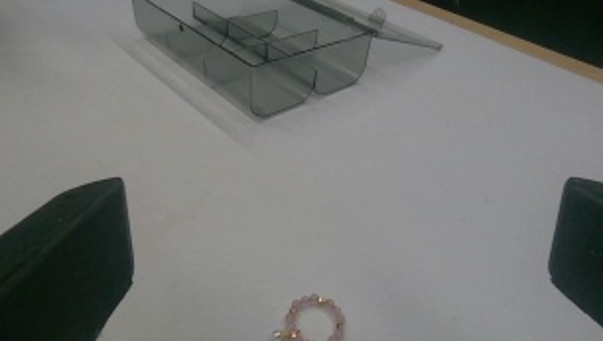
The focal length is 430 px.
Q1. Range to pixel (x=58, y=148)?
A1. It's about 264 mm away.

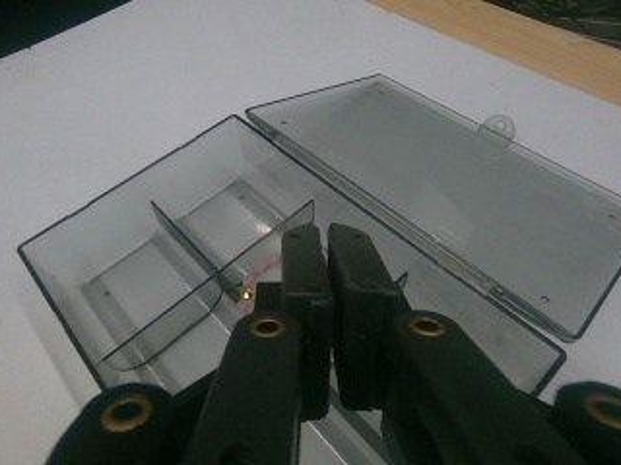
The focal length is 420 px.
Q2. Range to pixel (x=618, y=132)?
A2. It's about 270 mm away.

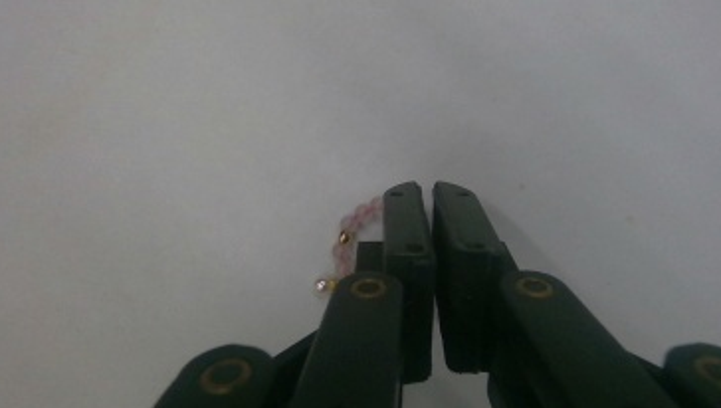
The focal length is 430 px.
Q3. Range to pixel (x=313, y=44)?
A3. It's about 119 mm away.

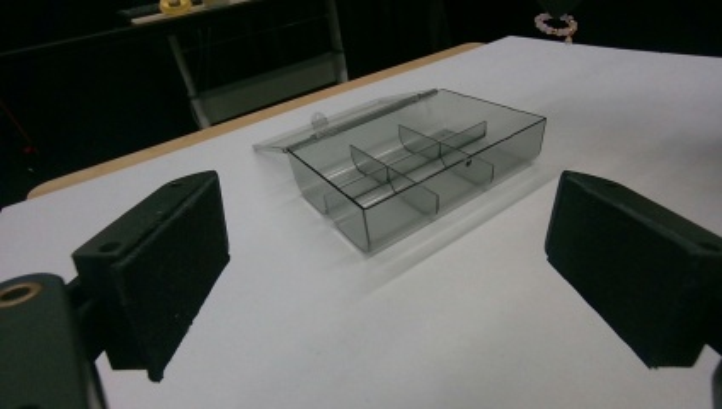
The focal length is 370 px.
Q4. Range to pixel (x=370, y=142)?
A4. It's about 367 mm away.

